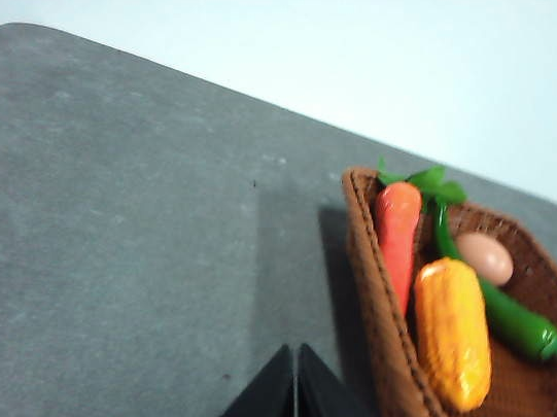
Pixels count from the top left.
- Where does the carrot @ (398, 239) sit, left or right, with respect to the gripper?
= right
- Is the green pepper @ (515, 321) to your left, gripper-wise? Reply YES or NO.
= NO
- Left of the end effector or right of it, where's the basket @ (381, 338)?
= right
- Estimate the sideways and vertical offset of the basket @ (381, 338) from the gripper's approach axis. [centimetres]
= right: 4.5 / down: 6.5
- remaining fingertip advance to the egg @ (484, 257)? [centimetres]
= 28.3
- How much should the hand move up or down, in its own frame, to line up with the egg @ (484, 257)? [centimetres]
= down: 8.7
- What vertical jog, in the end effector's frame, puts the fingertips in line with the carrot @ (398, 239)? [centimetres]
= down: 5.5
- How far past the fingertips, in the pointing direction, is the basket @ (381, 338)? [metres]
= 0.113
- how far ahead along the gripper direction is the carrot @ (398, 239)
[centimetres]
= 24.4
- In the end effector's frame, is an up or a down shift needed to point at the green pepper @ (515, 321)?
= down
